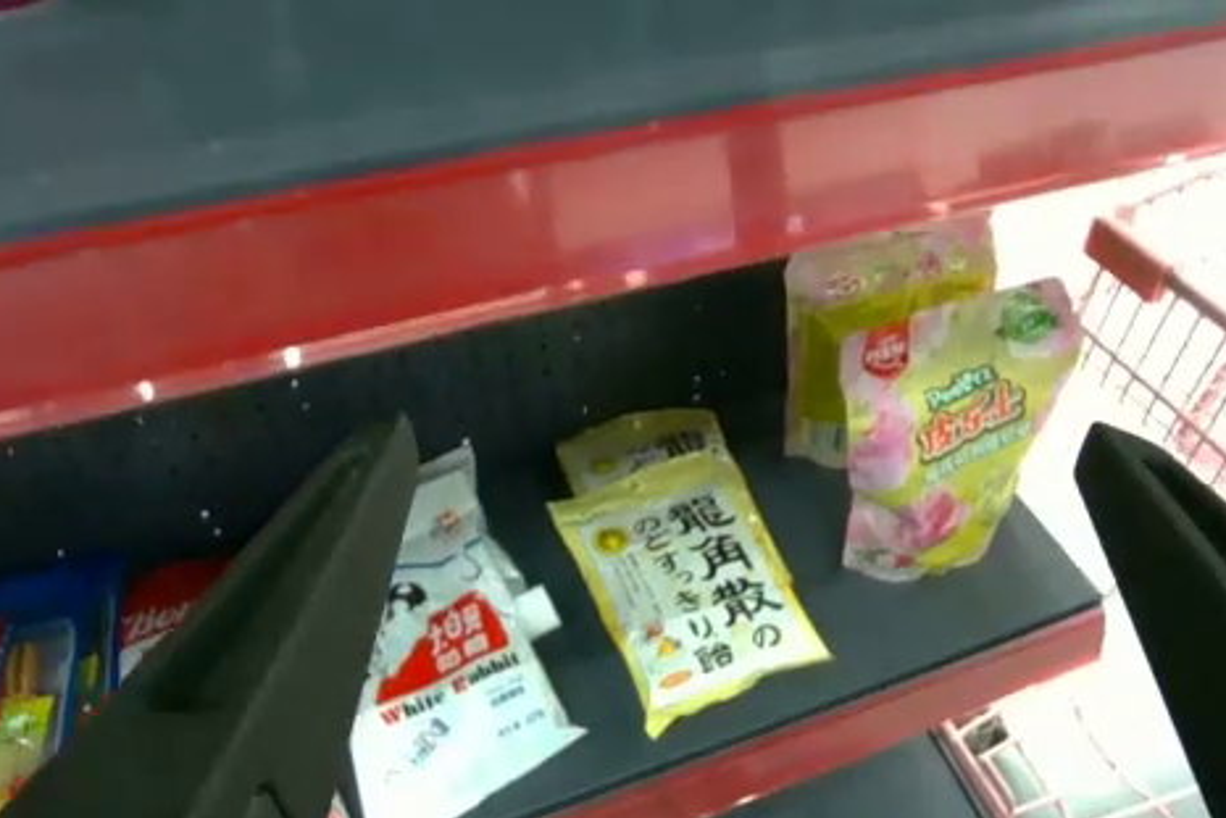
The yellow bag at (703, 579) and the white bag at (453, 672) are 17.0 cm apart.
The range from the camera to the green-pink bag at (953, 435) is 54.4 cm.
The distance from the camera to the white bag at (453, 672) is 52.5 cm.
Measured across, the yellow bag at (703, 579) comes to 12.9 cm.
